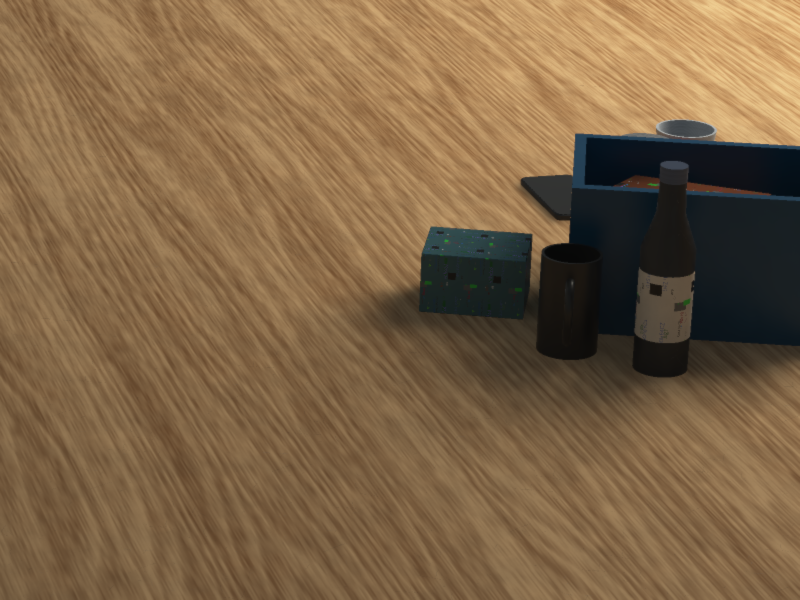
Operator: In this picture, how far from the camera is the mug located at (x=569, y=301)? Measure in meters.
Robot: 3.10 meters
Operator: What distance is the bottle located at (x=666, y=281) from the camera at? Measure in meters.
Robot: 3.08 meters
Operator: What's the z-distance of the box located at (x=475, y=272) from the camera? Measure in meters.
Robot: 3.25 meters
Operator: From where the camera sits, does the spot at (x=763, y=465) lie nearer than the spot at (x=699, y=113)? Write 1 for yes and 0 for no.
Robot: 1
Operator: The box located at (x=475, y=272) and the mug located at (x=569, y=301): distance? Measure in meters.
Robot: 0.19 meters
